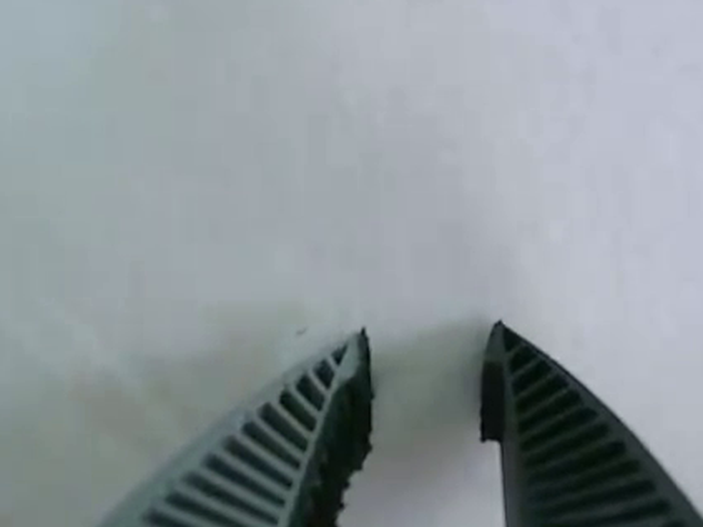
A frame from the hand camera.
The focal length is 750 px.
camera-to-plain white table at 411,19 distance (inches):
5.6
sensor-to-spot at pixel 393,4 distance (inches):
5.6
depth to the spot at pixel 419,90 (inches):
5.6
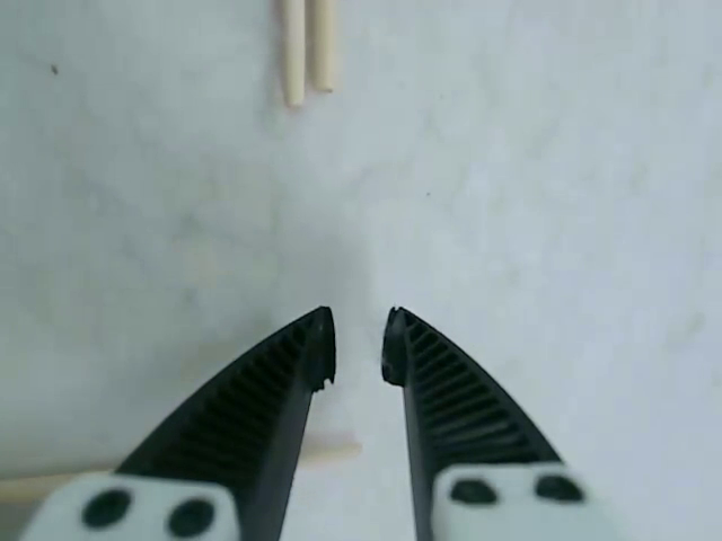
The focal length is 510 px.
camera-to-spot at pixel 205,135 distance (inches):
6.0
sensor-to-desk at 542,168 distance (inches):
7.1
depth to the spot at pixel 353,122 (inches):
6.3
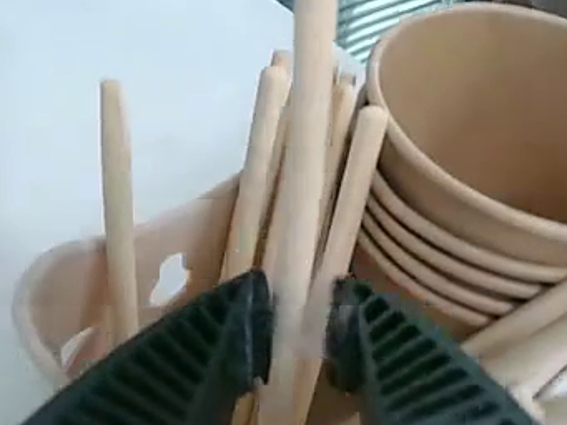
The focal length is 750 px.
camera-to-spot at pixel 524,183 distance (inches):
8.2
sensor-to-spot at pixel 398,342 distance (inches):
4.5
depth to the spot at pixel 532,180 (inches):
8.1
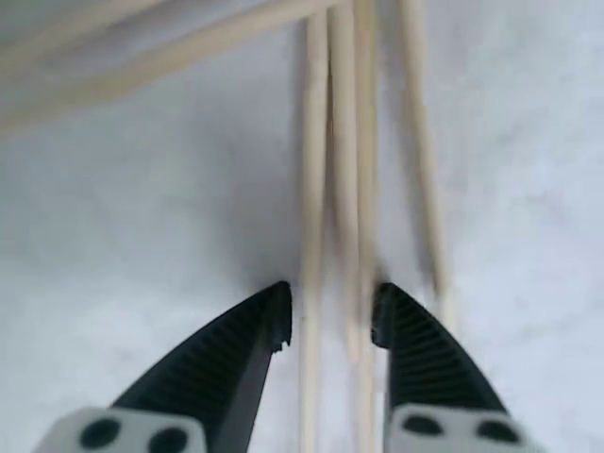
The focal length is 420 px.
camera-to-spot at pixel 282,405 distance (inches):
6.3
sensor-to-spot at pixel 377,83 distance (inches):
4.5
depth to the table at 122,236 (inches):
5.2
